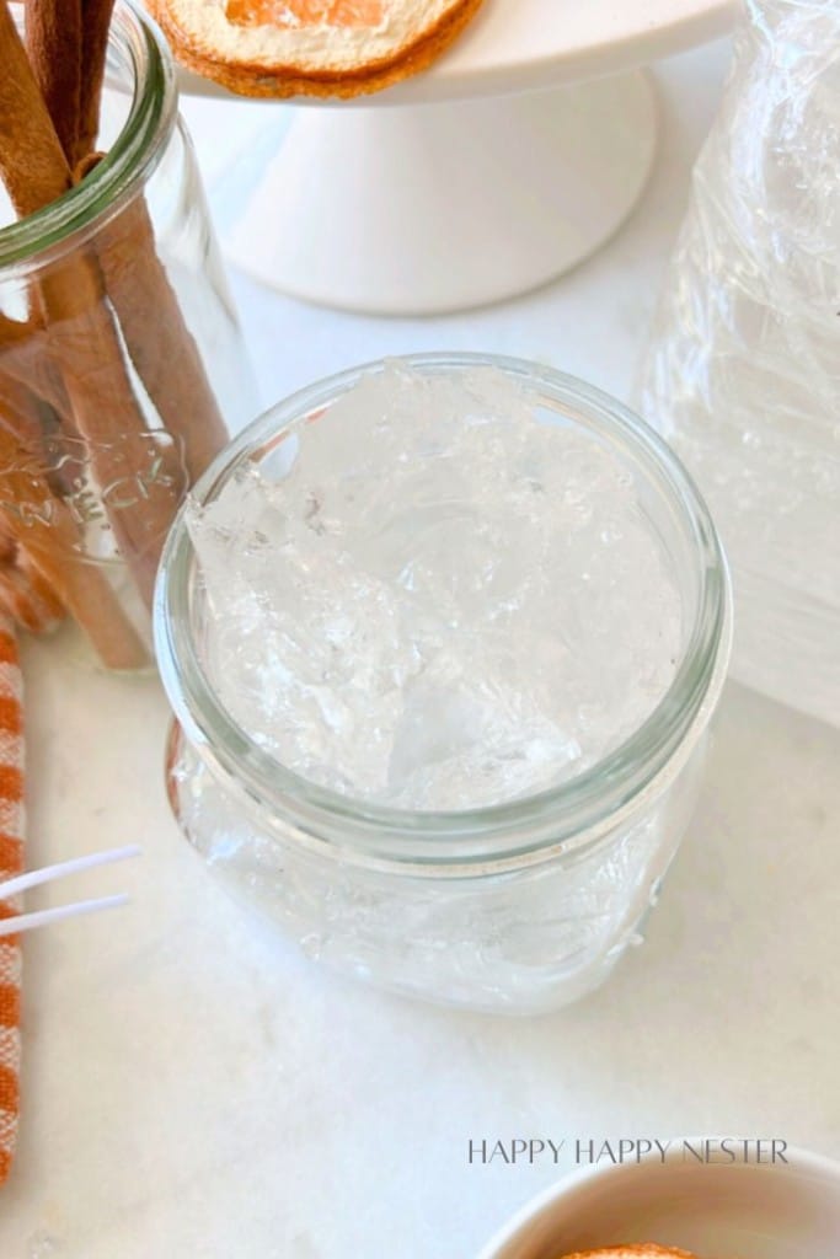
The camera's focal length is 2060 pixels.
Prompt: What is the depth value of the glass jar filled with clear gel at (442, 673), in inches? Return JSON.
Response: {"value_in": 12.8}

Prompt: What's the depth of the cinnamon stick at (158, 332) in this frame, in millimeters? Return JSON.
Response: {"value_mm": 353}

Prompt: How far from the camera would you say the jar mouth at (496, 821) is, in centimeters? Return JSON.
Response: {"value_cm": 29.7}

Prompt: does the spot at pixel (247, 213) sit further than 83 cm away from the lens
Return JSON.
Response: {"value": false}

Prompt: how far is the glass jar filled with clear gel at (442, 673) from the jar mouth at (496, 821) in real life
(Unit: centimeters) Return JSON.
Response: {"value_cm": 3.5}

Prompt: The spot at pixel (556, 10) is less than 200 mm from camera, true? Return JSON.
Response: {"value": false}

